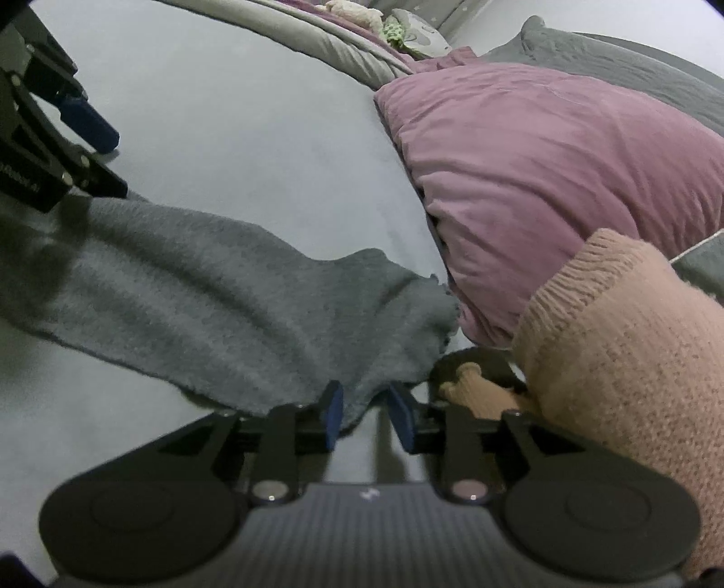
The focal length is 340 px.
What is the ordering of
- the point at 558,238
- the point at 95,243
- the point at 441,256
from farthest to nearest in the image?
the point at 441,256, the point at 558,238, the point at 95,243

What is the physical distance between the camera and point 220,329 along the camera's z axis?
0.148 meters

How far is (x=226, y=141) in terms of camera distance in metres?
0.236

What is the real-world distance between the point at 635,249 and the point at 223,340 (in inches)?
7.15

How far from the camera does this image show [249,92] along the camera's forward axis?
1.048ft

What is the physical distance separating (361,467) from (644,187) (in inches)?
11.67

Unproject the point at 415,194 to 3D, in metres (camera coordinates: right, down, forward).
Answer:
(0.054, -0.133, 0.367)

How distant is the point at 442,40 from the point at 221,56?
1.525 m

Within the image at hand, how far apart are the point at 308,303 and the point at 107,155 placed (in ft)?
0.581

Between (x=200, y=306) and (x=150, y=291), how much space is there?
0.026 meters

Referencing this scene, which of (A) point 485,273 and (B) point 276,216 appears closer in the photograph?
(B) point 276,216

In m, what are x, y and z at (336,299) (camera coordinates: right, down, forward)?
(-0.019, -0.007, 0.197)

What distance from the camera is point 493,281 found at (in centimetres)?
26.0

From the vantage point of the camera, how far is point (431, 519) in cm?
4.8

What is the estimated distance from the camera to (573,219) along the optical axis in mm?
226

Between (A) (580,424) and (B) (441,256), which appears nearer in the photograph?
(A) (580,424)

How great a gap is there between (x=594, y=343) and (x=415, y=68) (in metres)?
0.982

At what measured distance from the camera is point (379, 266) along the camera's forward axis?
209 mm

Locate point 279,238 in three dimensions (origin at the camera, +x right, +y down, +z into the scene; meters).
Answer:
(-0.057, -0.046, 0.207)

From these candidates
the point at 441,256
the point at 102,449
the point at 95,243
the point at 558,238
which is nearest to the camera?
the point at 102,449

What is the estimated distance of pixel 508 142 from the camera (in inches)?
11.03

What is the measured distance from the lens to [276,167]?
253 millimetres

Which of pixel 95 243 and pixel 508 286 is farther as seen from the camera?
pixel 508 286
